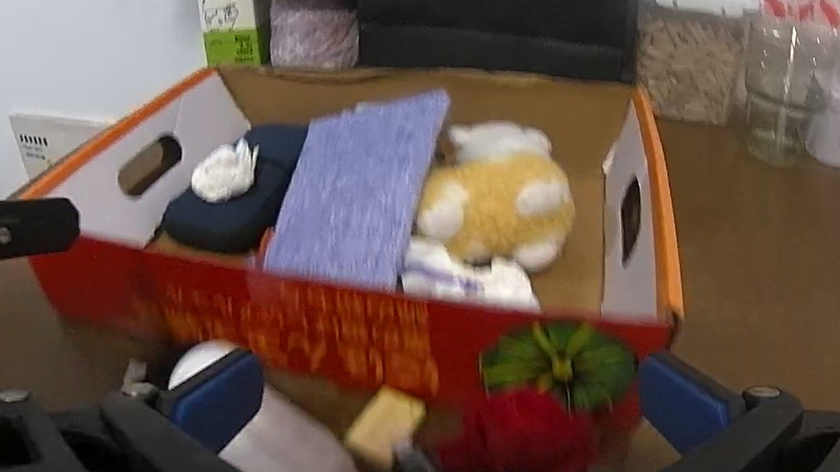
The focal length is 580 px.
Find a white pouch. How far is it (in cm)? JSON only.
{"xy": [476, 279], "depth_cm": 27.4}
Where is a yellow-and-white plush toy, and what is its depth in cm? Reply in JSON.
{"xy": [499, 198], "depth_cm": 29.1}
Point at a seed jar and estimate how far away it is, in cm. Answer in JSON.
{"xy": [689, 54], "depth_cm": 46.5}
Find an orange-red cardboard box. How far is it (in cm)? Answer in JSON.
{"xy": [328, 318], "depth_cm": 21.8}
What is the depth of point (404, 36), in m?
0.537
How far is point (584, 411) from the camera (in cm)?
21.9
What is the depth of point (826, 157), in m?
0.439
